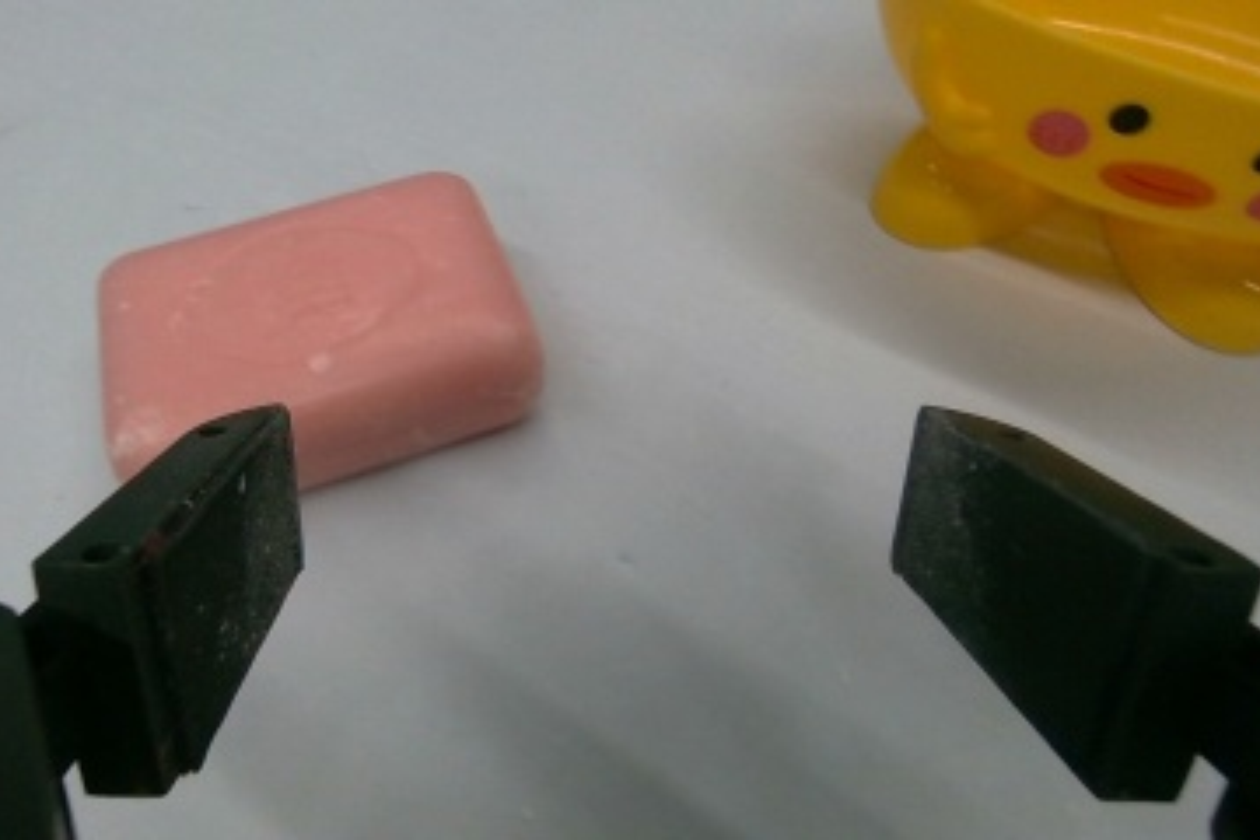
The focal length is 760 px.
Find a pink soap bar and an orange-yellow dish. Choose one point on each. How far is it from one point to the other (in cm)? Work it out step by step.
Pink soap bar: at (337, 306), depth ~ 13.6 cm
Orange-yellow dish: at (1100, 103), depth ~ 12.4 cm
Offset in the image plane ~ 13.2 cm
Depth offset = 13.6 - 12.4 = 1.2 cm
Distance = sqrt(offset in the image plane**2 + depth offset**2) = sqrt(13.2**2 + 1.2**2) = 13.3 cm
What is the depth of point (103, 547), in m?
0.065
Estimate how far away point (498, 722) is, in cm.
12.4
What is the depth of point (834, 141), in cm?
19.5
